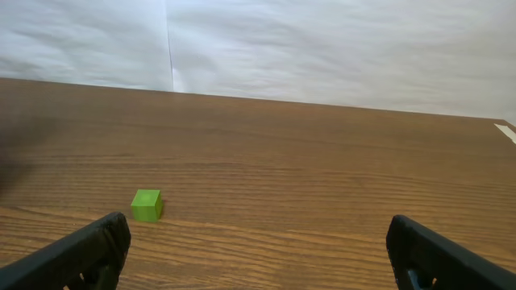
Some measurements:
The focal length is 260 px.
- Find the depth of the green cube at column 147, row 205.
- 29.9 centimeters
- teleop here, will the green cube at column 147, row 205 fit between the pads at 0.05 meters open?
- yes
